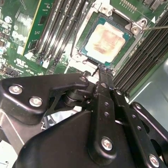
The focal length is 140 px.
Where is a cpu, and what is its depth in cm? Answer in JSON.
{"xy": [106, 41], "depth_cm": 18.1}
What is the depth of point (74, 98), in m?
0.109
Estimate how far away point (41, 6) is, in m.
0.139
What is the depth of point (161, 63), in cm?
20.6
